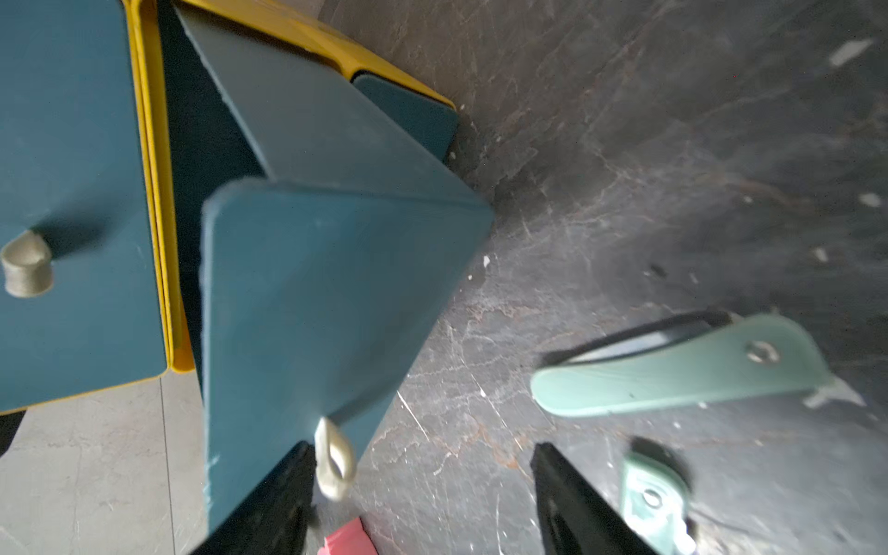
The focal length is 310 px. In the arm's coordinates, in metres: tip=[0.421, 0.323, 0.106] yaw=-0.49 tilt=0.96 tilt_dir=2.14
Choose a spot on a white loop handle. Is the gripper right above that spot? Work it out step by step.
White loop handle: at (334, 452)
Where the gripper would land: (564, 389)
Offset right in the picture ≈ -0.029 m
Offset up in the picture ≈ -0.005 m
Picture right, in the arm's axes = (cos(yaw), sin(yaw)) = (cos(-0.49), sin(-0.49)) = (0.882, -0.471)
Picture up, in the arm's axes = (-sin(yaw), cos(yaw)) = (0.471, 0.882)
Move = offset right × picture right + offset up × picture up = -0.029 × (0.882, -0.471) + (-0.005) × (0.471, 0.882) = (-0.028, 0.009) m
Goal = tip + move = (0.421, 0.323) + (-0.028, 0.009) = (0.393, 0.332) m
Length of the move = √((-0.028)² + 0.009²) = 0.029 m
Lined up (within 0.02 m)? 0.029 ≥ 0.02, so no
